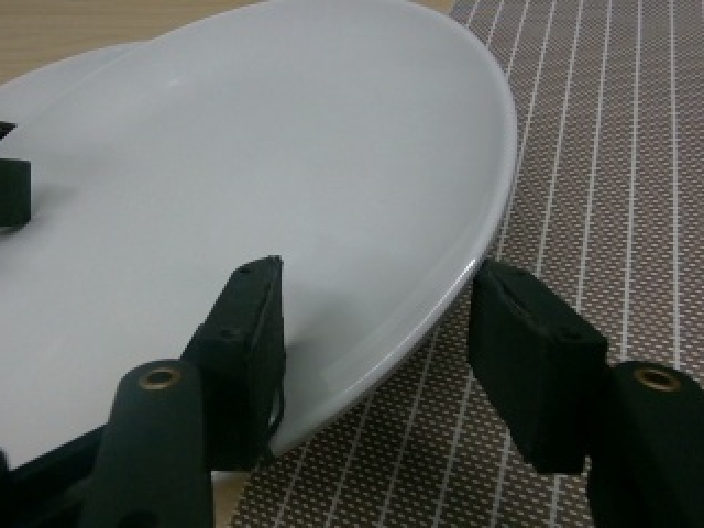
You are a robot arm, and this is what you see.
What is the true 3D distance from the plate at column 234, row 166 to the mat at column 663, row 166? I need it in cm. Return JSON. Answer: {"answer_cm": 15.4}
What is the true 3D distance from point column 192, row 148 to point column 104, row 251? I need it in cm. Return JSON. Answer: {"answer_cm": 5.2}
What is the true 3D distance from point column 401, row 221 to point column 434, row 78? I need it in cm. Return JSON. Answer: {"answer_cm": 5.6}
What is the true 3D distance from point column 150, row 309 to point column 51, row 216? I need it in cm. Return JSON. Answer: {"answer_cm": 7.0}
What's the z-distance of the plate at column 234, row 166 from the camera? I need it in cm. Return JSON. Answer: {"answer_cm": 17.7}
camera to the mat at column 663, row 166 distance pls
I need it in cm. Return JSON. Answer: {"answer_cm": 17.2}
